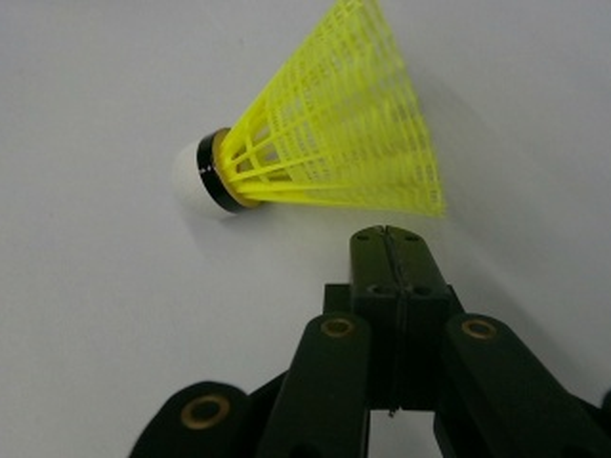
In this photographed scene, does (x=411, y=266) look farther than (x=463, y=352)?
Yes

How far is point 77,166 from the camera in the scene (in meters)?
0.175

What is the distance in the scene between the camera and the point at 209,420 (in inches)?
2.17

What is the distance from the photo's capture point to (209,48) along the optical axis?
0.181m

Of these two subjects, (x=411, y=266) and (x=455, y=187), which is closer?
(x=411, y=266)

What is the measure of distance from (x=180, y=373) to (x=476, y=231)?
102 mm

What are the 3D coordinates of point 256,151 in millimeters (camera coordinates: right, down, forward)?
(-14, -23, 128)

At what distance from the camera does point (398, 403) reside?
0.075 metres

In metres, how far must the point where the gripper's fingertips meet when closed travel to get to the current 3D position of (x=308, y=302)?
0.031

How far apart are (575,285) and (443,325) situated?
0.065 m

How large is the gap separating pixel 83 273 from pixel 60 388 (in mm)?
39

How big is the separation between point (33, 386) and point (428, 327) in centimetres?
13.8

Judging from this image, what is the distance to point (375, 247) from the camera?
9.4cm

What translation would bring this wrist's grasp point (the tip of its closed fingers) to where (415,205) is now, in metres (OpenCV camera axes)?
(0.016, -0.014, 0.016)

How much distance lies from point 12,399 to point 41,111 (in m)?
0.120

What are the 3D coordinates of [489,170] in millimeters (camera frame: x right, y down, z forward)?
(60, -19, 130)

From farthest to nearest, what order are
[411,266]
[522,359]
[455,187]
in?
[455,187], [411,266], [522,359]

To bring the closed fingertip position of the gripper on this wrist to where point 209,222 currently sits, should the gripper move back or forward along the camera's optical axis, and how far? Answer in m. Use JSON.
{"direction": "forward", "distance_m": 0.039}

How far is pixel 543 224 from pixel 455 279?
3.2 cm

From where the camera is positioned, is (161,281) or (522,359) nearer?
(522,359)

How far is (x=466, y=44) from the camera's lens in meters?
0.150

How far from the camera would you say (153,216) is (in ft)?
0.516

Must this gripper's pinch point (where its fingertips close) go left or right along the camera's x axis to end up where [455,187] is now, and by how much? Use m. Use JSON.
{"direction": "right", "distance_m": 0.030}

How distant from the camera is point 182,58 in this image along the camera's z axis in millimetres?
183

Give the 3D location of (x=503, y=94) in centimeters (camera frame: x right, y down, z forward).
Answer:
(6.9, -4.7, 13.9)

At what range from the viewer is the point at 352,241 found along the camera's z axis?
0.099 metres

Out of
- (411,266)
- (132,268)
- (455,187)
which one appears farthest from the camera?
(132,268)
